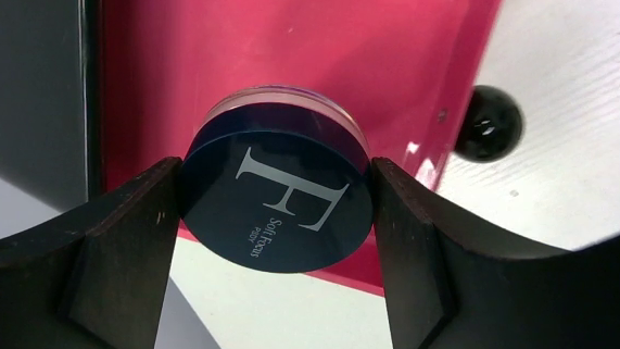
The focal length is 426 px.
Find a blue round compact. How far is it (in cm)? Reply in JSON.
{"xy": [272, 200], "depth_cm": 13.1}
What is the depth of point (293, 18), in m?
0.264
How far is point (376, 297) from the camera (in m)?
0.349
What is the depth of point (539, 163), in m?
0.264
